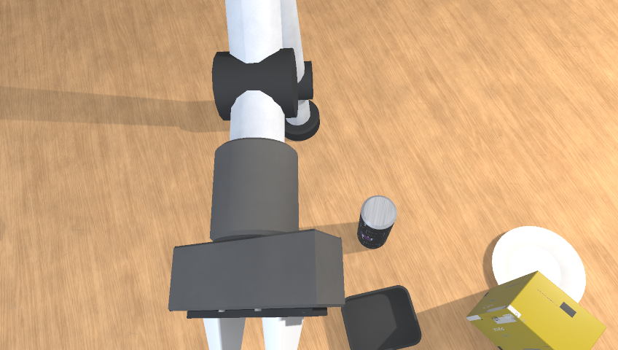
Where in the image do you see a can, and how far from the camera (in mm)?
[376, 221], 567 mm

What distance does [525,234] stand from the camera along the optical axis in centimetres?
66.5

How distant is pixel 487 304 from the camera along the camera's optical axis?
57.6 centimetres

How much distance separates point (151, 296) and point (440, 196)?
1.785 ft

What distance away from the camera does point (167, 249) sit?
0.71 m

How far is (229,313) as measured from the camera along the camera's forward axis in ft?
0.99

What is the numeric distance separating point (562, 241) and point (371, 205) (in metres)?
0.35

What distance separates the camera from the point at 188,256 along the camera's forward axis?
0.32 metres

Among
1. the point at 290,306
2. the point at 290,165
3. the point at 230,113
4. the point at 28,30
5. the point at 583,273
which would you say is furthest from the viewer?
the point at 28,30

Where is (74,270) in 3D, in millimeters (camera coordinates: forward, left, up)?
(707, 425, -174)

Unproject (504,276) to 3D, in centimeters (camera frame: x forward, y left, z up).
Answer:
(64.1, -32.2, -16.7)

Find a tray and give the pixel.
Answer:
[381, 320]

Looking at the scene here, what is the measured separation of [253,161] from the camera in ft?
1.01

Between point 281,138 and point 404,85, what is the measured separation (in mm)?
545

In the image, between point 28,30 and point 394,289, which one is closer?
point 394,289

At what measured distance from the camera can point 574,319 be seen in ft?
1.53

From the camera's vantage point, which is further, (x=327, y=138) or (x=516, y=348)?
(x=327, y=138)

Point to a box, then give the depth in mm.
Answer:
(534,317), 470 mm

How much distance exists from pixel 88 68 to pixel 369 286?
2.567ft

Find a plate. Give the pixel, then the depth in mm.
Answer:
(539,255), 657 mm

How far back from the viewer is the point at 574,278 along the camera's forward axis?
631 mm
